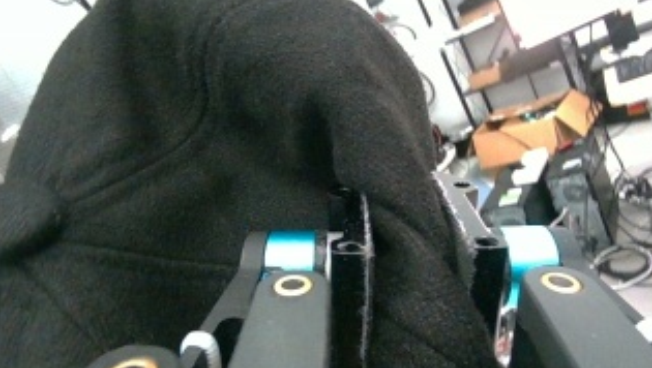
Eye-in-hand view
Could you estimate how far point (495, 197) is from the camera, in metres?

~1.63 meters

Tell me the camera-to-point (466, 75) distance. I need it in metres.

~3.25 meters

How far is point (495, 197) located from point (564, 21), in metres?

~0.63 meters

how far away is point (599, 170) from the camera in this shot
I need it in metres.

~1.62 meters

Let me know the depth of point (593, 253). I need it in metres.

~1.60 meters

